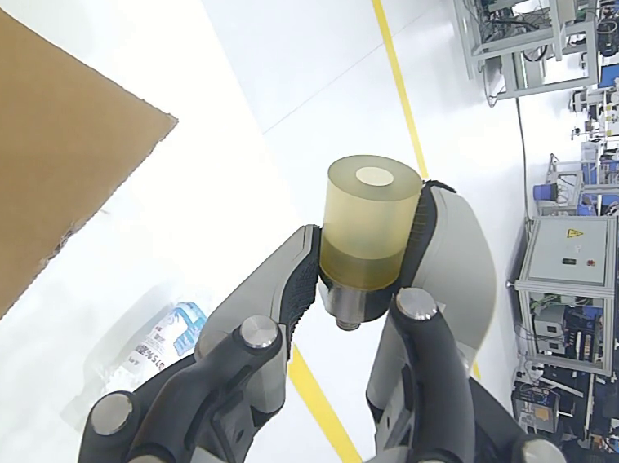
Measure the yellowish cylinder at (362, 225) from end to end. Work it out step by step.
True size ≈ 3.7 cm
Edges: (347, 286), (380, 156)
Apparent size = √((380 - 347)² + (286 - 156)²) = 134 px
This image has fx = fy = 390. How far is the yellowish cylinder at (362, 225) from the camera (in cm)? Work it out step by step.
Distance from the camera = focal length × true size / apparent size = 390 × 3.7 / 134 = 10.8 cm
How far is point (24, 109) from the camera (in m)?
0.18
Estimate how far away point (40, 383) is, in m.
0.35
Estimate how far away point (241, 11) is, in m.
1.38
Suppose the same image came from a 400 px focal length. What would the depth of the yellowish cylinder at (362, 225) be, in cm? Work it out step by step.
Distance from the camera = focal length × true size / apparent size = 400 × 3.7 / 134 = 11.0 cm
